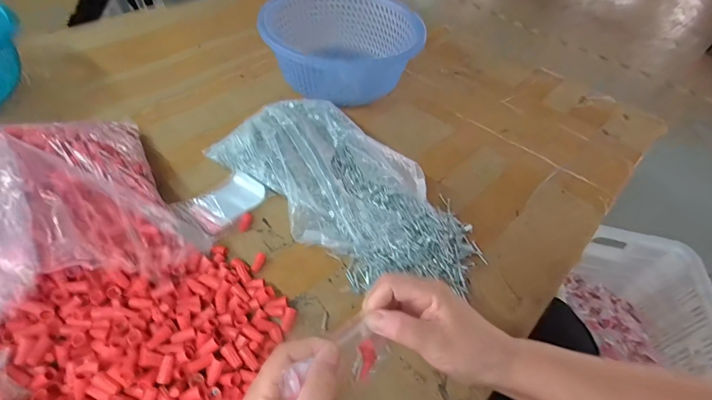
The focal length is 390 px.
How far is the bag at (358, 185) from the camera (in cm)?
50.0
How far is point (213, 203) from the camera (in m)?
0.481
